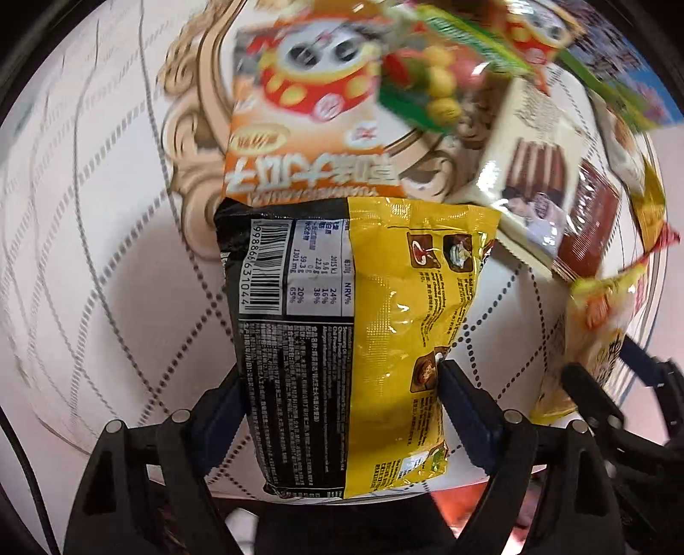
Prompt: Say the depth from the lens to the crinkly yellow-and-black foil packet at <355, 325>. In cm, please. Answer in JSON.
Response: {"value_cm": 8.5}

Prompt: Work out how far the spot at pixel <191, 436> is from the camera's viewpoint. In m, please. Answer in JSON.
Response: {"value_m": 0.059}

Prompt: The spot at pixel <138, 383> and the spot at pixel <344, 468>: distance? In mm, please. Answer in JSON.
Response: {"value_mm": 131}

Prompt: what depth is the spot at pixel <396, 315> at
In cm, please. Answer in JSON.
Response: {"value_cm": 8.8}

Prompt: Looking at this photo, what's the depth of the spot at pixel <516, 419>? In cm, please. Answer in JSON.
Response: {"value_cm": 6.2}

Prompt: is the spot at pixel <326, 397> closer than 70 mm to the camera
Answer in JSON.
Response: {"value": false}

